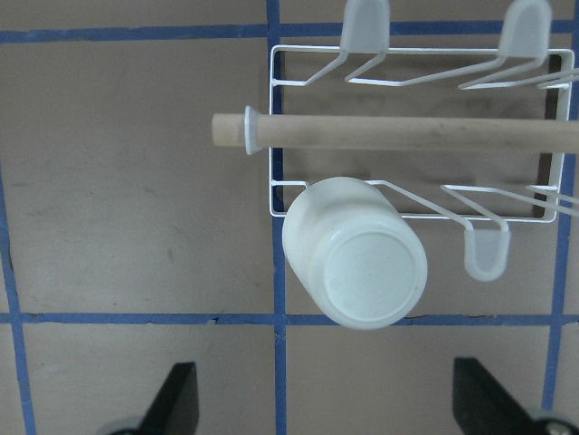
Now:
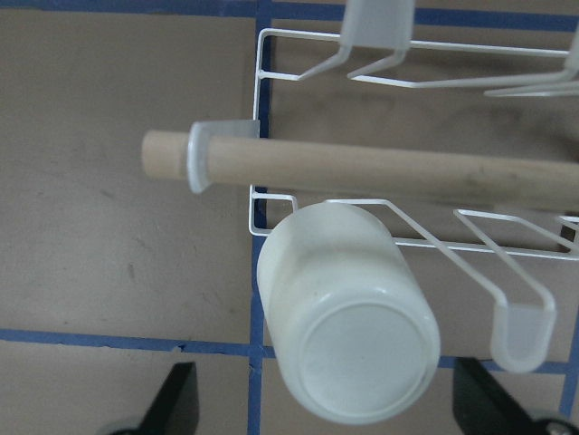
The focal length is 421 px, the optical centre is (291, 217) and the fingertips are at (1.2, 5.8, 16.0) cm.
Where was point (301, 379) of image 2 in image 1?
[326, 293]
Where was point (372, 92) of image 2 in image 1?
[365, 93]
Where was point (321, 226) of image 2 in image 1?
[332, 190]
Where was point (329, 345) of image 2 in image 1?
[345, 265]
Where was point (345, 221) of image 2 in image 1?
[350, 185]
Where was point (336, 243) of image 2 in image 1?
[345, 199]
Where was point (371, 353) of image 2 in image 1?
[376, 271]
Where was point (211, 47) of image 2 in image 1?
[231, 63]
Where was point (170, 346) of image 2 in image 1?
[206, 319]
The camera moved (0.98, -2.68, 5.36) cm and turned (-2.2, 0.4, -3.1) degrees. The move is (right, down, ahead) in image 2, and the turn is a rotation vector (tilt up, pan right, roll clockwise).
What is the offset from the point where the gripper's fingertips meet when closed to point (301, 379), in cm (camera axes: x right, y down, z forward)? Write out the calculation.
Match in image 1: (326, 293)
Lens distortion: small
Corrected for the turn = (326, 293) rotated by (2.2, -0.4, 3.1) degrees = (319, 278)
Shift in y = 278 - 379 = -101 px
Pixels from centre = 278 - 217 = 61 px
Depth = (focal length * move down - pixels from centre * move ahead) / shift = (421 * (-2.68) - 61 * 5.36) / (-101) = (-1128.28 - 326.96) / (-101) = -1455.24 / (-101) = 14.4 cm
Right of the camera = (x - centre x) * depth / focal length = (301 - 291) * 14.4 / 421 = 0.3 cm
Down from the camera = (y - centre y) * depth / focal length = (379 - 217) * 14.4 / 421 = 5.5 cm
Offset = (right, down, depth) - fingertips = (0.3, 5.5, 14.4) - (1.2, 5.8, 16.0) = (-0.9, -0.3, -1.6) cm
Is that point where the fingertips would close? yes
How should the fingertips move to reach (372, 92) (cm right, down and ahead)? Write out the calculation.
Match in image 1: (365, 93)
Lens distortion: small, but the shift is too small to rely on once the turn is undone
Estimated depth ~ 27.4 cm
Right of the camera = (x - centre x) * depth / focal length = (372 - 291) * 27.4 / 421 = 5.3 cm
Down from the camera = (y - centre y) * depth / focal length = (92 - 217) * 27.4 / 421 = -8.1 cm
Offset = (right, down, depth) - fingertips = (5.3, -8.1, 27.4) - (1.2, 5.8, 16.0) = (4.1, -13.9, 11.4) cm
Is that point where the fingertips would close? no
